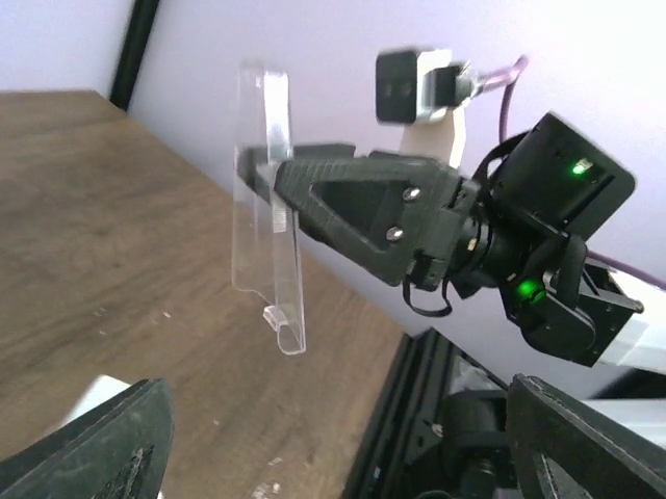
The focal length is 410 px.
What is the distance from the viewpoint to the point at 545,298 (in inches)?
10.57

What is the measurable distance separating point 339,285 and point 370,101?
29.9cm

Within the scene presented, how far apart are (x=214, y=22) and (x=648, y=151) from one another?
0.684m

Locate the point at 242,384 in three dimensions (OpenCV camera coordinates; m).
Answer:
(-0.103, 0.144, 0.446)

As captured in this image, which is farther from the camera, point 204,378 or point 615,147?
point 615,147

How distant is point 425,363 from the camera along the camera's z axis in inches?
25.34

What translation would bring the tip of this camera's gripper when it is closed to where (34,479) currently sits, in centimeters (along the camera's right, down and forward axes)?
(-4.1, -0.4, -4.1)

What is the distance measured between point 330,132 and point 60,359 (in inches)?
19.29

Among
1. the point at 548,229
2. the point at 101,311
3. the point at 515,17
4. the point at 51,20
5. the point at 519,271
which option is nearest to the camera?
the point at 548,229

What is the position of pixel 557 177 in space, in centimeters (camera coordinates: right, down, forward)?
(13.5, -4.7, 24.8)

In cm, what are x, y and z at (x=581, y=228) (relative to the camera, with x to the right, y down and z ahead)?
(16.0, -1.6, 26.5)

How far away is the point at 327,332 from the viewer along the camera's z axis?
580 mm

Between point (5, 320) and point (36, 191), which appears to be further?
point (36, 191)

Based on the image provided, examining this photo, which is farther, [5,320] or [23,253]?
[23,253]

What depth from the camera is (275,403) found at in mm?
449

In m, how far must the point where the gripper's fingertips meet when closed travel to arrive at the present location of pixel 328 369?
0.449

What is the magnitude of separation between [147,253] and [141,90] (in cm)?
43.2

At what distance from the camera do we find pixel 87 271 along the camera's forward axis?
0.446 meters

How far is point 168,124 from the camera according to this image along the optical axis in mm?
780

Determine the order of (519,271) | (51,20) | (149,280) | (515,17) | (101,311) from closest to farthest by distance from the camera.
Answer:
(519,271), (101,311), (149,280), (515,17), (51,20)

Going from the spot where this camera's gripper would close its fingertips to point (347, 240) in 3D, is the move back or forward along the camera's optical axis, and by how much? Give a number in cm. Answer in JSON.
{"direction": "forward", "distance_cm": 10.3}

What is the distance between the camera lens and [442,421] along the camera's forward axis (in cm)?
41.3

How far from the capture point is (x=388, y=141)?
0.647 m

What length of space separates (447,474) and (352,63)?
56.4 centimetres

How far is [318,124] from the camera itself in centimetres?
67.6

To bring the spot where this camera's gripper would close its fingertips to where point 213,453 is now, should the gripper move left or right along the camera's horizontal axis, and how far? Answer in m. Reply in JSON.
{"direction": "left", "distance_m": 0.115}

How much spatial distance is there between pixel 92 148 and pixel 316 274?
1.287 ft
